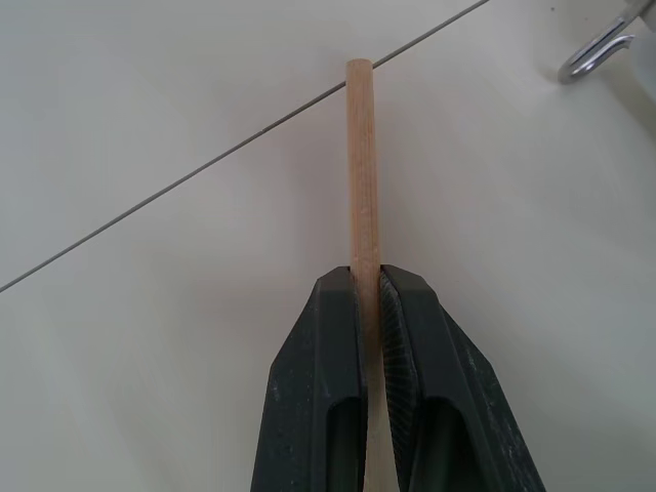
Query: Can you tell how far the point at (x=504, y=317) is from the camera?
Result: 4 in
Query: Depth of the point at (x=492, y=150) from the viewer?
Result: 4 in
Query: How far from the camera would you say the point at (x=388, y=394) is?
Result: 3 in
